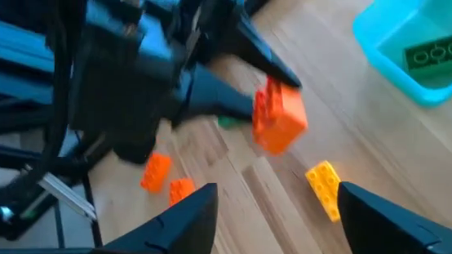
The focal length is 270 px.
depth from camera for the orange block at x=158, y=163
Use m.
About 0.45 m
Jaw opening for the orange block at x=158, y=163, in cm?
About 4 cm
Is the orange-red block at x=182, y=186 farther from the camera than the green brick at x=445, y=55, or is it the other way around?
The orange-red block
